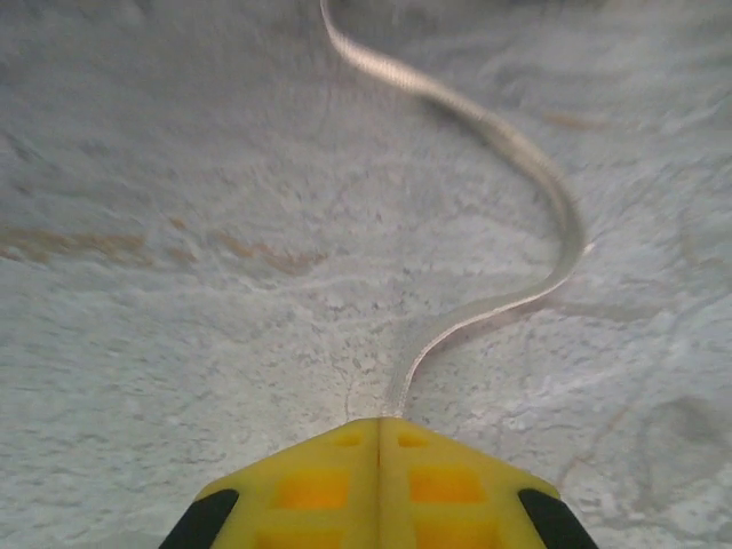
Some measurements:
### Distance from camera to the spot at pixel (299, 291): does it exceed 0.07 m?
Yes.

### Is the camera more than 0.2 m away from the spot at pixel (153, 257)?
No.

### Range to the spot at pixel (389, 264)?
0.136 m.

